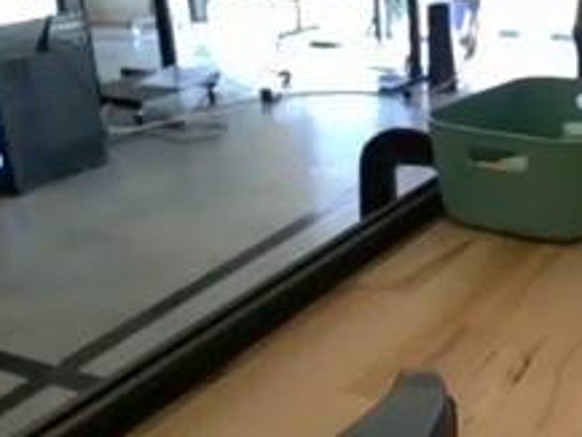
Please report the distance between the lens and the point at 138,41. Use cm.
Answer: 433 cm
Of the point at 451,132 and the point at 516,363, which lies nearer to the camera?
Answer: the point at 516,363
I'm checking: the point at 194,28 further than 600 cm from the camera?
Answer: no
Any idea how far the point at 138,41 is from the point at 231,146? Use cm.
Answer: 117 cm
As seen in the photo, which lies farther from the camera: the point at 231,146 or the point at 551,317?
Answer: the point at 231,146
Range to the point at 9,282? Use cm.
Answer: 238 cm
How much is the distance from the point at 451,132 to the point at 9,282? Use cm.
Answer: 196 cm
